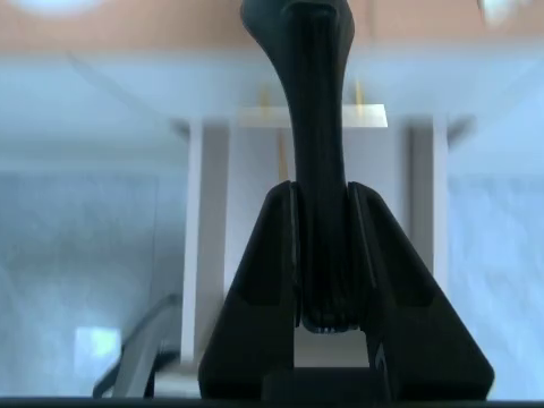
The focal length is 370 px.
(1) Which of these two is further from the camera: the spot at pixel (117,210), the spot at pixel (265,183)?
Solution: The spot at pixel (117,210).
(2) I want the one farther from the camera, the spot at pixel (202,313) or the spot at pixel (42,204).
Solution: The spot at pixel (42,204).
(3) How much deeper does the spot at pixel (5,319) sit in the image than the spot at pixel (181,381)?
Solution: Around 0.645 meters.
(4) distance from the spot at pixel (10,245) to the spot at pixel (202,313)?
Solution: Around 0.862 meters.
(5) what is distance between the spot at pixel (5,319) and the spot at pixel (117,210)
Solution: Around 0.473 meters.
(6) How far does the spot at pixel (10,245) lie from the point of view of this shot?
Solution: Around 1.094 meters.
